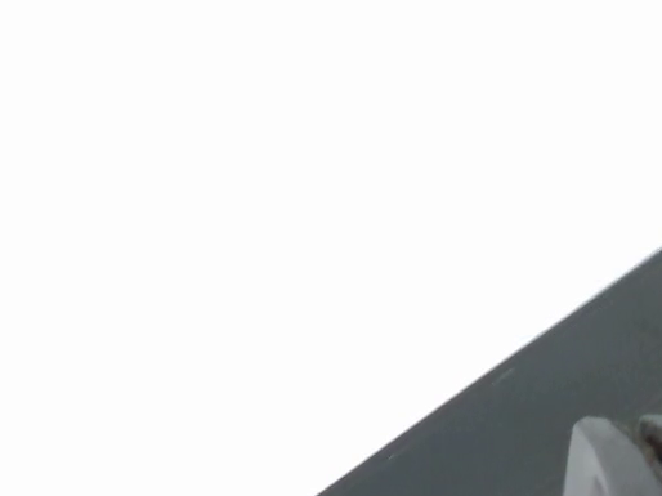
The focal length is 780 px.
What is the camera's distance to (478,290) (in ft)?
1.71

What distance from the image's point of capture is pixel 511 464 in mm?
484

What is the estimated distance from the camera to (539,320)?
20.24 inches

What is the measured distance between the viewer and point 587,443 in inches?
4.06

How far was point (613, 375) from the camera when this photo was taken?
0.48 meters

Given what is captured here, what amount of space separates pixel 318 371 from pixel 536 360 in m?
0.15

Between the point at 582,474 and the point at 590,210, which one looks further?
the point at 590,210

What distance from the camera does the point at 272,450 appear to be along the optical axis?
0.56m

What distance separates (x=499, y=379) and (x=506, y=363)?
0.01 meters

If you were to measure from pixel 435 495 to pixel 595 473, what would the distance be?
424 millimetres

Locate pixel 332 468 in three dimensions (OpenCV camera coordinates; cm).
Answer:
(0.1, 15.2, 53.3)

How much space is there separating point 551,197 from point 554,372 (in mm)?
111

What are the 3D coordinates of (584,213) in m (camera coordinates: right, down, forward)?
(0.162, -0.022, 0.506)

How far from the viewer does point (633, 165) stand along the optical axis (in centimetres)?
49.8

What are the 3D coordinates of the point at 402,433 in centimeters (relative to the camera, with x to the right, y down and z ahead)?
(4.8, 12.6, 52.5)

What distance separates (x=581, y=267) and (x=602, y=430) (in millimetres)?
425

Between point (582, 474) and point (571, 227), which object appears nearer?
point (582, 474)

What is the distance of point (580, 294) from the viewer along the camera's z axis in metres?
0.51

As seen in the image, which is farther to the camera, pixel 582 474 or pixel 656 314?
pixel 656 314

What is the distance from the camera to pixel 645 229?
1.669ft

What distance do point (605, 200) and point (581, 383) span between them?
0.12 m
